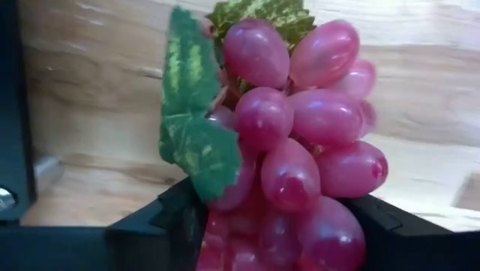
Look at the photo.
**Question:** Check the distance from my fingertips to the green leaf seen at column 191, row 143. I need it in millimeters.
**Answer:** 50

